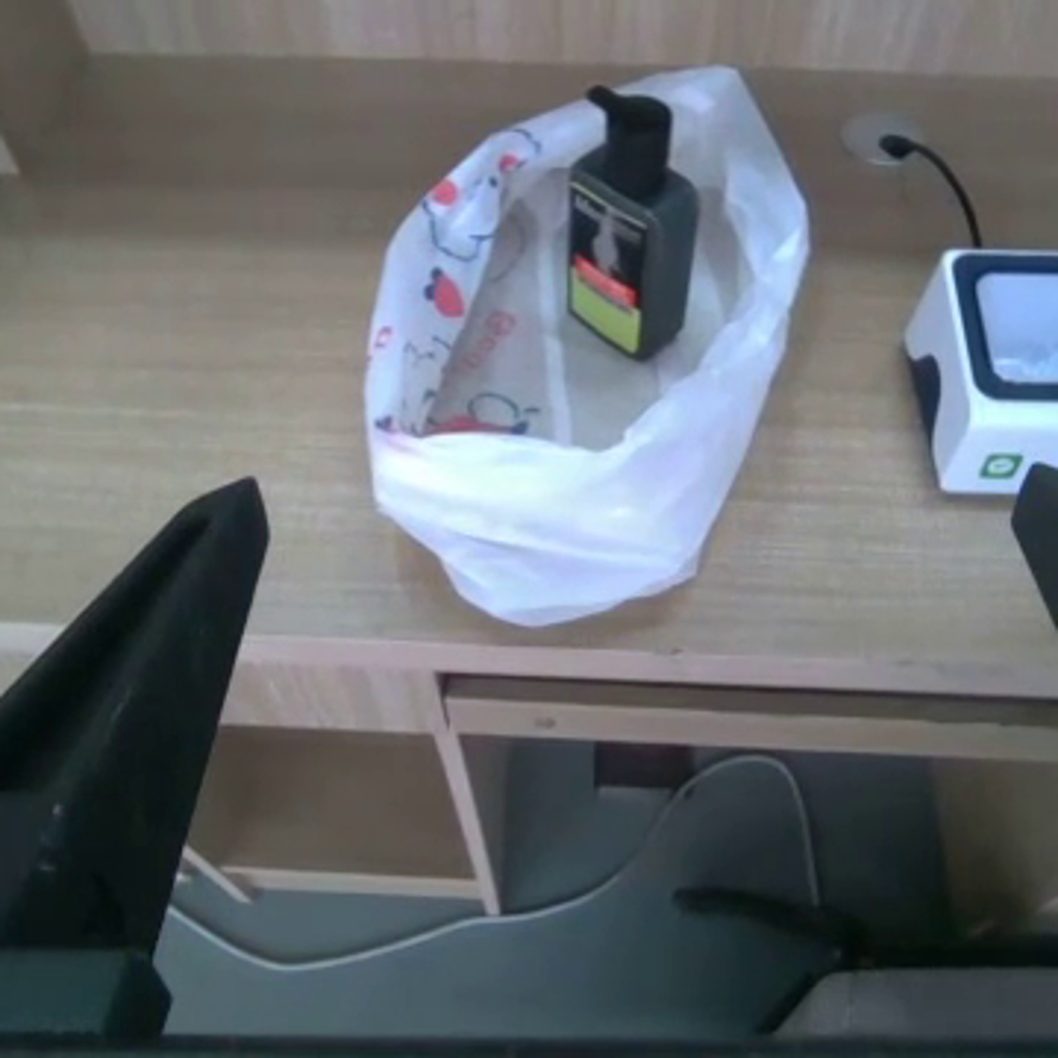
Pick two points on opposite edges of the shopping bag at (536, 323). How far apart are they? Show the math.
Physical size ≈ 19.5 cm
Edges: (379, 283), (769, 384)
Size in the image = sqrt((769 - 379)^2 + (384 - 283)^2) = 403 px
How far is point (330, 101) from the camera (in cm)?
68.1
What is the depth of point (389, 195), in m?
0.62
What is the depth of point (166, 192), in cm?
62.4
